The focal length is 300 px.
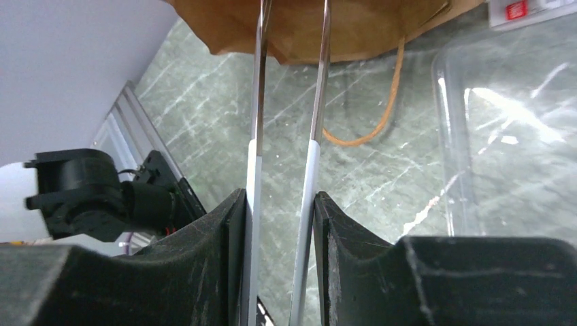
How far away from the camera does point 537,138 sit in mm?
204

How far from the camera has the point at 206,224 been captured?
9.8 cm

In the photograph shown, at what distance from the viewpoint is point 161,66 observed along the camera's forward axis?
505 millimetres

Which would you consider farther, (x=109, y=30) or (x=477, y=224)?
(x=109, y=30)

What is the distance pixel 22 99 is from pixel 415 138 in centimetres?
59.0

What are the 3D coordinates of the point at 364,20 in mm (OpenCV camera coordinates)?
(66, -132, 275)

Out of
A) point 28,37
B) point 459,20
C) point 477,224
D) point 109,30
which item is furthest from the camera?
point 109,30

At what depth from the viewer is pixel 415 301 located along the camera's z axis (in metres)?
0.04

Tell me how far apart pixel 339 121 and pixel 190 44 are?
0.31 m

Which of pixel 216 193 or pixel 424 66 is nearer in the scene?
pixel 424 66

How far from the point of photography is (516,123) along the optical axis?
213 millimetres

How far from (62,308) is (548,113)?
0.27 metres

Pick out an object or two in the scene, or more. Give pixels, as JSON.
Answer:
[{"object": "clear plastic tray", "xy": [476, 121]}]

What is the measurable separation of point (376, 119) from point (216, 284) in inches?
8.86

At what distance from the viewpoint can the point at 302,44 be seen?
12.02 inches

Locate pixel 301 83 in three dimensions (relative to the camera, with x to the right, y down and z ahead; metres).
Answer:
(0.009, -0.087, 0.329)

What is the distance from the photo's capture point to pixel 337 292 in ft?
0.24

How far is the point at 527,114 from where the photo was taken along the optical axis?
0.21 metres
